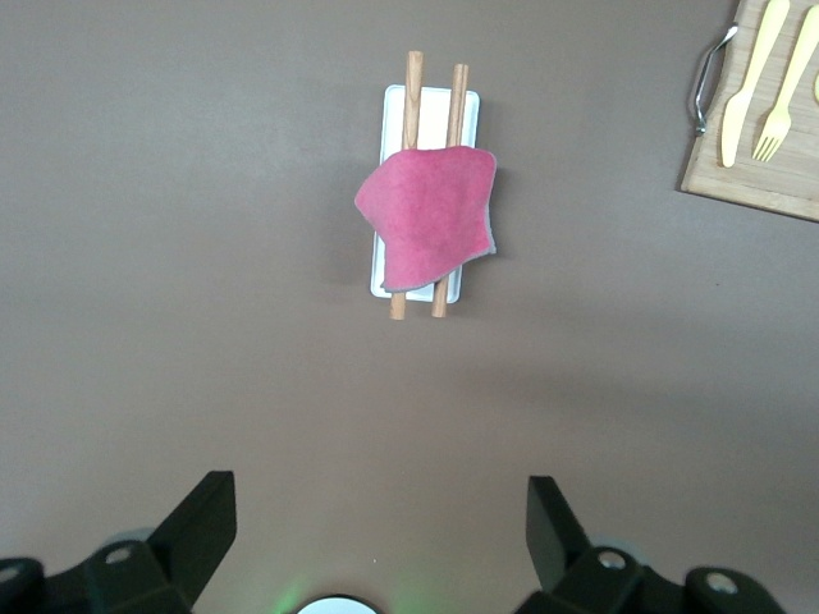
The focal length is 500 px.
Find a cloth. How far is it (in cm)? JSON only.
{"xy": [425, 201], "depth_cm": 45.5}
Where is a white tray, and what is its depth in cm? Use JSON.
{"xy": [433, 96], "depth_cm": 55.1}
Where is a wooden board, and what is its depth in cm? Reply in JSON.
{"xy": [783, 184], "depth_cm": 55.6}
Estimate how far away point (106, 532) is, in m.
0.676
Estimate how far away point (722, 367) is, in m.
0.612
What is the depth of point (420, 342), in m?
0.615
